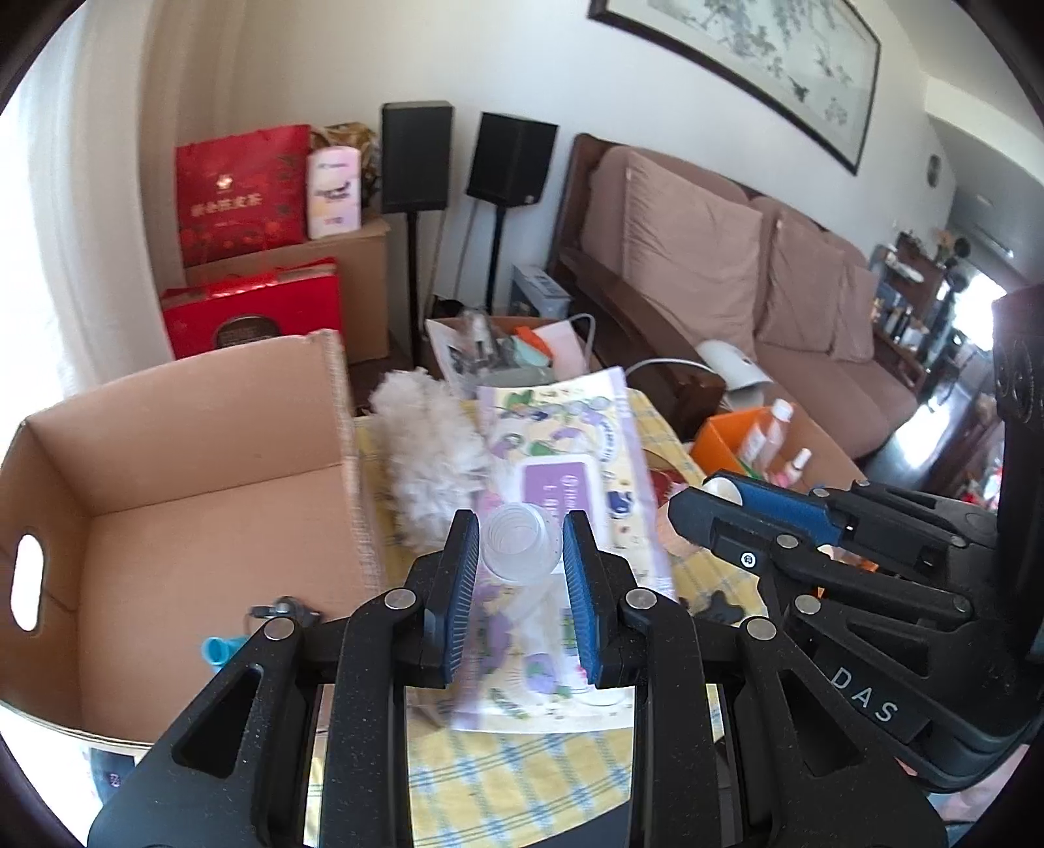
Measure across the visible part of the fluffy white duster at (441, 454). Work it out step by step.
Physical span ≈ 8.0 cm
Endpoints: (387, 467), (483, 445)
Apparent span = √((483 - 387)² + (467 - 445)²) = 98 px
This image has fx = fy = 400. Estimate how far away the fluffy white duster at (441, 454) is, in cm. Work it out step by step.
Distance = focal length × physical span / apparent span = 400 × 8.0 / 98 = 32.7 cm
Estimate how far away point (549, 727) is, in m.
0.189
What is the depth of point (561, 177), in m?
1.004
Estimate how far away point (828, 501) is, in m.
0.112
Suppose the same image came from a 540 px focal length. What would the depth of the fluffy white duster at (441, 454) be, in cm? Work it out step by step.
Distance = focal length × physical span / apparent span = 540 × 8.0 / 98 = 44.1 cm
